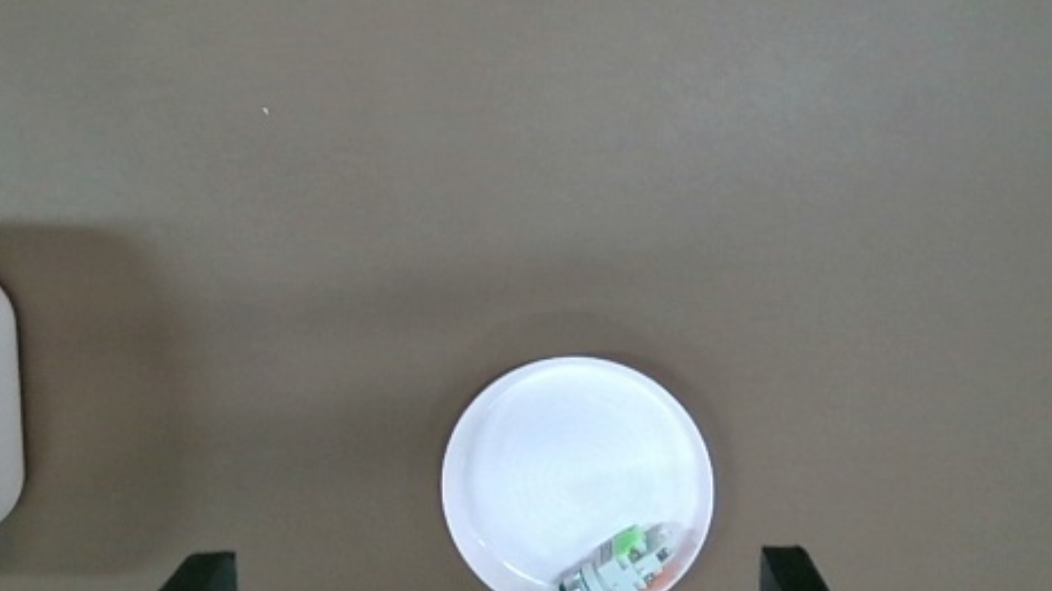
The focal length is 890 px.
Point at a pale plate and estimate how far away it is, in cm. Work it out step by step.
Position in the image: (553, 456)
Opposite edges: (441, 490), (713, 490)
Apparent size = 713 - 441 = 272 px
True size ~ 18.6 cm
Depth = focal length * true size / apparent size = 890 * 18.6 / 272 = 60.9 cm
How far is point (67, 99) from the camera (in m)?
0.619
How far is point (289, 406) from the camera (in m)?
0.627
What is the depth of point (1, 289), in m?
0.625
